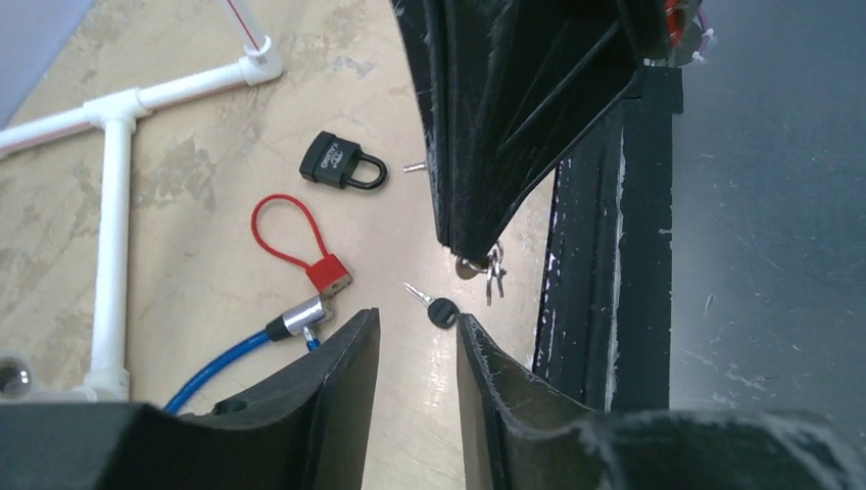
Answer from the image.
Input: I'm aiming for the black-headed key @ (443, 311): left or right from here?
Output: right
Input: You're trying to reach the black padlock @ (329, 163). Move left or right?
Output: left
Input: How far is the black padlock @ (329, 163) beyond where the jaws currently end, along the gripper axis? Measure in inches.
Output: 11.6
